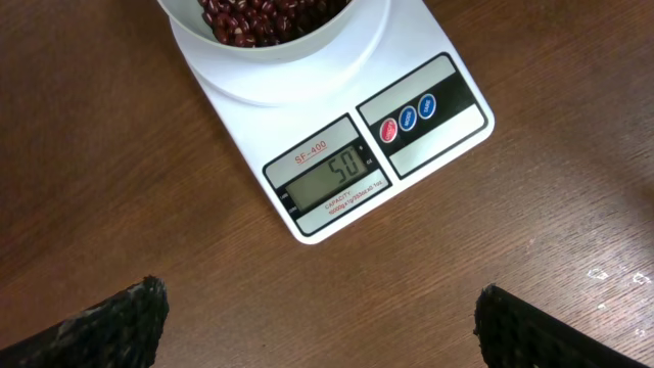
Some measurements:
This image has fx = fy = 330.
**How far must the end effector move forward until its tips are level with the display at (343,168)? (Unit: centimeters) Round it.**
13 cm

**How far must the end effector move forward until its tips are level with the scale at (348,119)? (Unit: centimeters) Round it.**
14 cm

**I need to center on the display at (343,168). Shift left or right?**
right

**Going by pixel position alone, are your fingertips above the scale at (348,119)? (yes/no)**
no

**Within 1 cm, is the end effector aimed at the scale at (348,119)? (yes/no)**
no

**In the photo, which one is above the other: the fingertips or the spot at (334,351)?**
the fingertips

